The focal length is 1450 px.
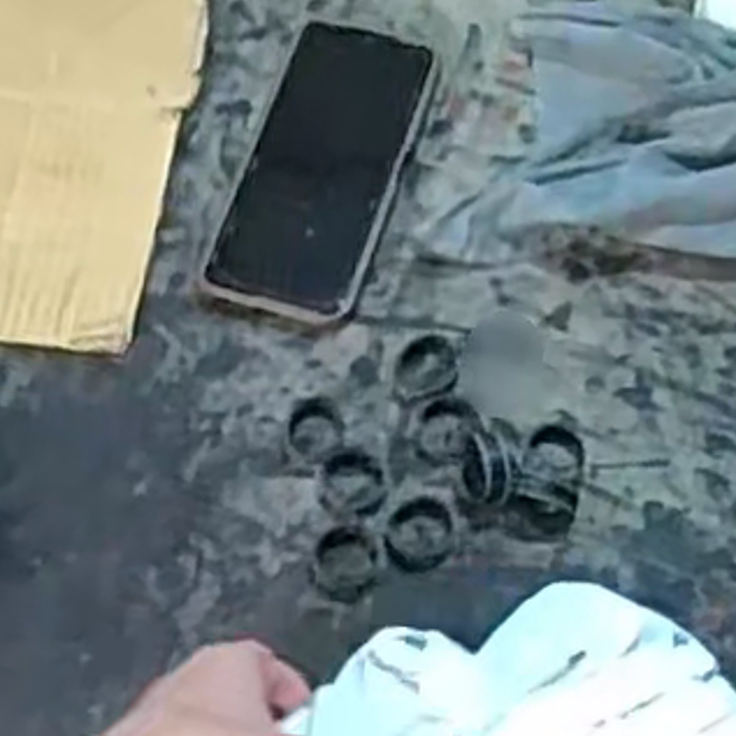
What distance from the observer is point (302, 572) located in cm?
67.6

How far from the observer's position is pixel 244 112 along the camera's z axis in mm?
770

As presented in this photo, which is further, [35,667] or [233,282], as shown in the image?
[233,282]

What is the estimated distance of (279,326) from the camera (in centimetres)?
72.3

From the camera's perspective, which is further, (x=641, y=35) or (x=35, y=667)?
(x=641, y=35)

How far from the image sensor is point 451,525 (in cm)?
67.1

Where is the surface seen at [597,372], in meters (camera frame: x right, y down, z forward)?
(0.111, 0.002, 0.694)

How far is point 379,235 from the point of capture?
73.7 centimetres

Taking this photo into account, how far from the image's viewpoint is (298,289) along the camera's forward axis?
72.7 cm

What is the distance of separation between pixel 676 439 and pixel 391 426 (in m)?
0.14

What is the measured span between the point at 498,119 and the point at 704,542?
245 mm

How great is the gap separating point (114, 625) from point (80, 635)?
0.62 inches

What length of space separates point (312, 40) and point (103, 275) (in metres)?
0.16

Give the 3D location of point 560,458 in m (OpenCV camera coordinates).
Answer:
(0.091, 0.043, 0.677)

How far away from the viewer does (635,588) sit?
2.151ft

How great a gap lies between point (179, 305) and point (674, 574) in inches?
10.92

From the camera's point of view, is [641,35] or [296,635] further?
[641,35]

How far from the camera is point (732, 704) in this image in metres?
0.58

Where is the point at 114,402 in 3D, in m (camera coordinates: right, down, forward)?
(-0.122, 0.017, 0.723)

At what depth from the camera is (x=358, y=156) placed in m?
0.74

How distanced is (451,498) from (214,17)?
301mm
